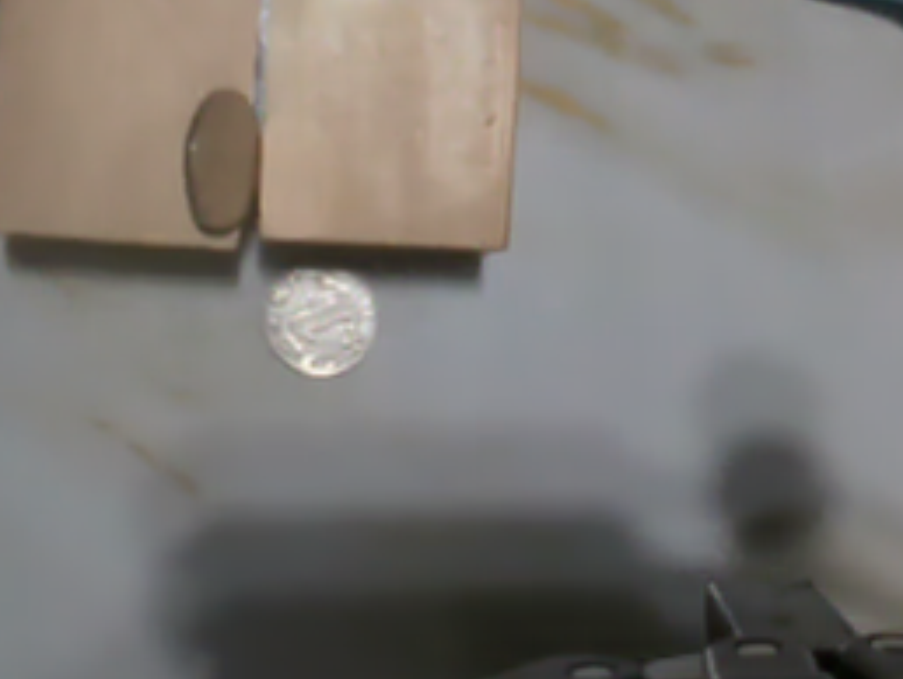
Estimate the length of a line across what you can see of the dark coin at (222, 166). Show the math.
True size ≈ 2.5 cm
Edge pixels: (222, 92), (222, 232)
Size in pixels = 232 - 92 = 140 px
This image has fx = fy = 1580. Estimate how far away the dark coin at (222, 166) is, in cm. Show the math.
Distance = focal length · true size / size in pixels = 1580 · 2.5 / 140 = 28.2 cm
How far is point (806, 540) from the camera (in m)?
0.354
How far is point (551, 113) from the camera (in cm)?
34.8
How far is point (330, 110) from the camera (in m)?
0.292
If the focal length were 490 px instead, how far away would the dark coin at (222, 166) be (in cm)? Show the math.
Distance = focal length · true size / size in pixels = 490 · 2.5 / 140 = 8.8 cm
